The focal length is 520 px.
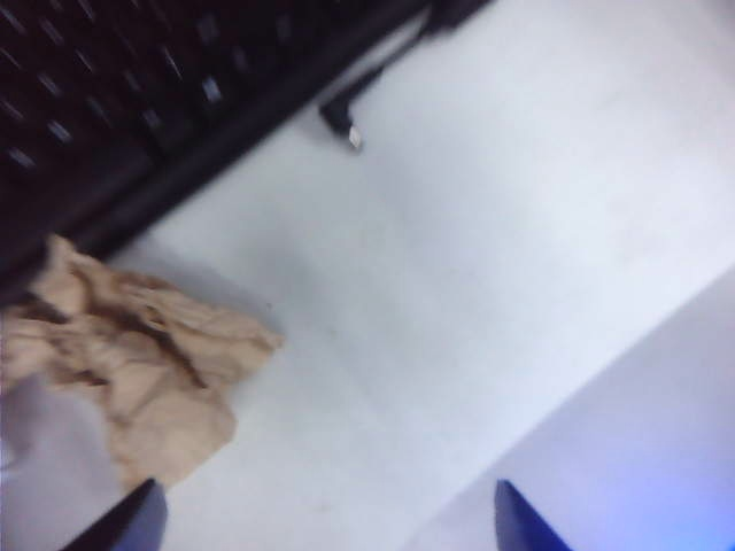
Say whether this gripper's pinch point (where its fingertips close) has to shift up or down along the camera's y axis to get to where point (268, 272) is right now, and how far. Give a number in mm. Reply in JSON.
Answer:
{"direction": "up", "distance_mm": 40}

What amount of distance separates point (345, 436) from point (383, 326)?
0.171 feet

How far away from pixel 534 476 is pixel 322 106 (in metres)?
0.197

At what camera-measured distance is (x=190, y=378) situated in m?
0.213

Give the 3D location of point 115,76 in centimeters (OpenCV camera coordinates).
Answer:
(-11.2, -8.6, 22.3)

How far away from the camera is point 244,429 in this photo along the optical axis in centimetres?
23.2

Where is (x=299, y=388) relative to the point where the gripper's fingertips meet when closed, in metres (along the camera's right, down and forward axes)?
(-0.026, 0.013, 0.141)

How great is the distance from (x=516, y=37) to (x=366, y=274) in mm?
143

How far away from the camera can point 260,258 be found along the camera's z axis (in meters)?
0.243

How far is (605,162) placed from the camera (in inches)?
10.14

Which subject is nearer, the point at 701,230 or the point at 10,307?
the point at 10,307

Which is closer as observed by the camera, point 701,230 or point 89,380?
point 89,380

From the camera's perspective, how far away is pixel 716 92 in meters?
0.265

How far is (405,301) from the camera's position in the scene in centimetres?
24.4

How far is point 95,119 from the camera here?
22.1 centimetres

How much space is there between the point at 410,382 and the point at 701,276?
0.492 ft

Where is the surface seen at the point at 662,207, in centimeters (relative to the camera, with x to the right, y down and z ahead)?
(13.9, -3.4, 25.6)

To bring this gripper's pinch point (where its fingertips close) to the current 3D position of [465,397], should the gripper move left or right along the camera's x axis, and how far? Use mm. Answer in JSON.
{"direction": "right", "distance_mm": 50}

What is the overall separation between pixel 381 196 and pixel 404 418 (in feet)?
0.342

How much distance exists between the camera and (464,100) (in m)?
0.258

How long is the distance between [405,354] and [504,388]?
0.048 m

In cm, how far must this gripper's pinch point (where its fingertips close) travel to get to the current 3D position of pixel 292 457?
14.6

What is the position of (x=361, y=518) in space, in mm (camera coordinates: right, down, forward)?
(-7, 107, 231)

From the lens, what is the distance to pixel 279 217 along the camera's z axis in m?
0.246
